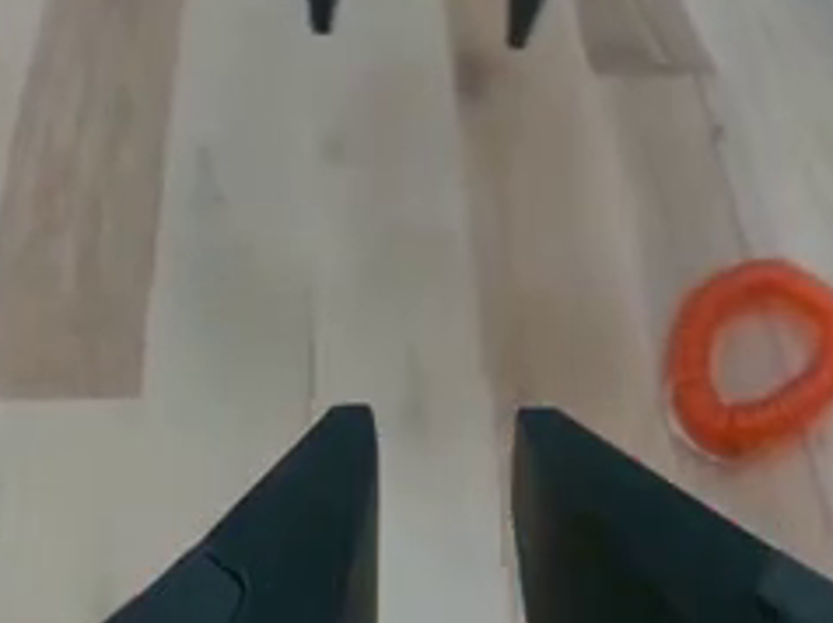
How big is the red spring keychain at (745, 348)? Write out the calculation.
True size: about 4.3 cm
Edges: (692, 295), (816, 419)
Size in pixels = sqrt((816 - 692)^2 + (419 - 295)^2) = 175 px
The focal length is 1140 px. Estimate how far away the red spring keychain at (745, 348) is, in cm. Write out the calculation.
Depth = focal length * true size / size in pixels = 1140 * 4.3 / 175 = 28.0 cm
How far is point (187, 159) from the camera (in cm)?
33.4
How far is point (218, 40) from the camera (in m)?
0.37
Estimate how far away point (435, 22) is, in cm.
37.3
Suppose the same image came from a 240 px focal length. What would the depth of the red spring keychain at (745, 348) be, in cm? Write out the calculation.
Depth = focal length * true size / size in pixels = 240 * 4.3 / 175 = 5.9 cm
